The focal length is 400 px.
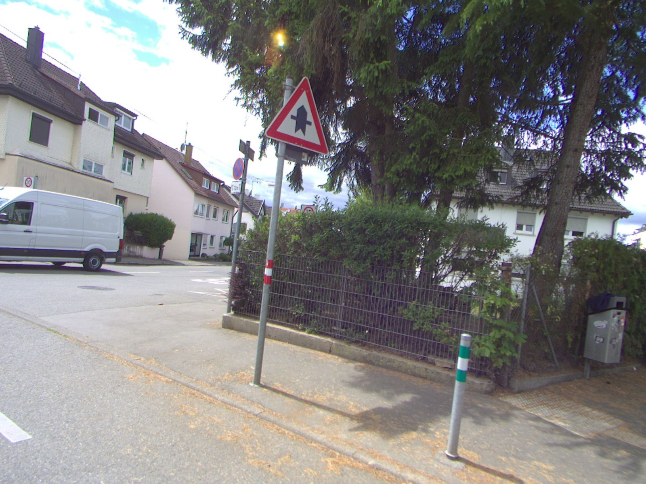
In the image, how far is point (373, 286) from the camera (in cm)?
553

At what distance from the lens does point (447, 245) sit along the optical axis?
4883mm

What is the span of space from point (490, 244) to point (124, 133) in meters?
27.5

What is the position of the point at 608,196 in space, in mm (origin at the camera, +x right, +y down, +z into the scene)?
(5816, -899, 8064)

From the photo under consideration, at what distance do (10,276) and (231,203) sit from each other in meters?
33.3

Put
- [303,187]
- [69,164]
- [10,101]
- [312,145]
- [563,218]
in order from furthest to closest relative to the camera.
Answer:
1. [69,164]
2. [10,101]
3. [303,187]
4. [563,218]
5. [312,145]

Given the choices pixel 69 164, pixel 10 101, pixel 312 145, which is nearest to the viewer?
pixel 312 145

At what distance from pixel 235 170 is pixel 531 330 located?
5.65 meters

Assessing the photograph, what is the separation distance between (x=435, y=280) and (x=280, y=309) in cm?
260

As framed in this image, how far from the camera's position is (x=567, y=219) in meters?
5.97

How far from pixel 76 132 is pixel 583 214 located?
100 feet

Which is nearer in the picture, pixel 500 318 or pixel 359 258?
pixel 500 318

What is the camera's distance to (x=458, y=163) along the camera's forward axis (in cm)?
551

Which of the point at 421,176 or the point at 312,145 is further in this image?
the point at 421,176

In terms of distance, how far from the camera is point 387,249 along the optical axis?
204 inches

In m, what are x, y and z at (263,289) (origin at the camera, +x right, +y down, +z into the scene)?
(-0.97, 0.75, 6.44)

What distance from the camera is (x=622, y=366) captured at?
600 centimetres

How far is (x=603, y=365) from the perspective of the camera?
5673 mm

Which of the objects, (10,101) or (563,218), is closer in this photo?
(563,218)

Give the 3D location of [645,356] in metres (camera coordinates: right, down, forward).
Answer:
(5.44, 1.87, 6.58)

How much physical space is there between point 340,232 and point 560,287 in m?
2.95

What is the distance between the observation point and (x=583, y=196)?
8055 mm

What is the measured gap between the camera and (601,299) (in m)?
5.14
